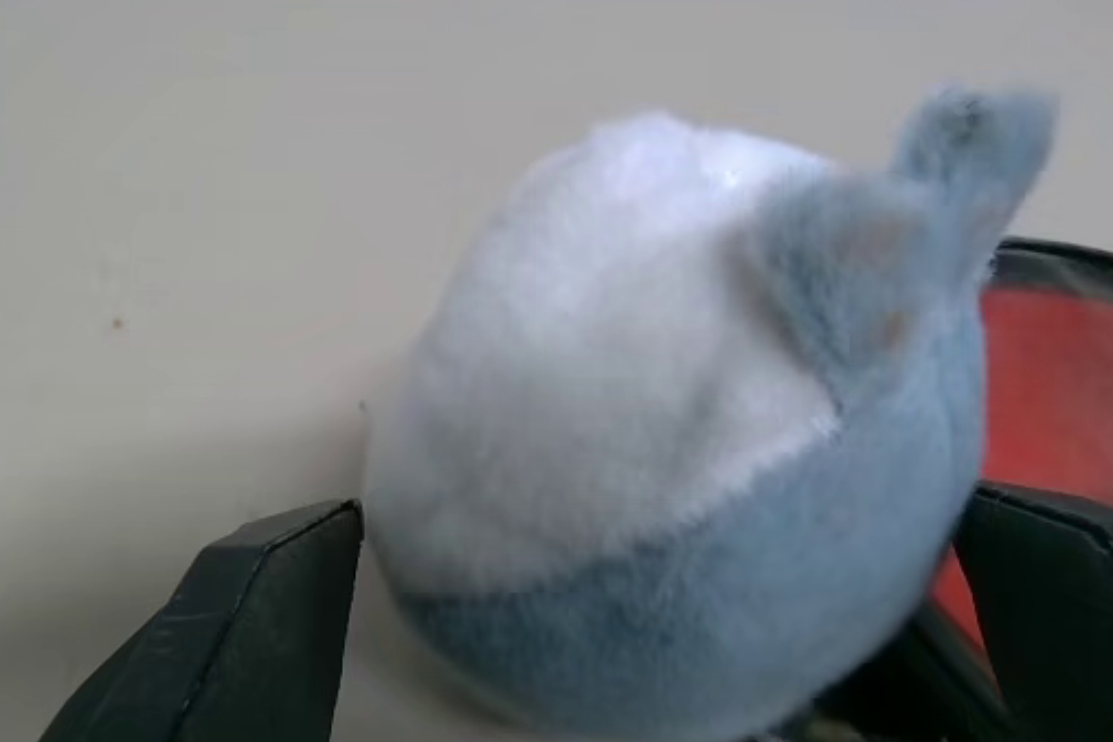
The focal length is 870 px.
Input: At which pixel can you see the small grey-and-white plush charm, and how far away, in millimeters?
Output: (688, 495), 70 millimetres
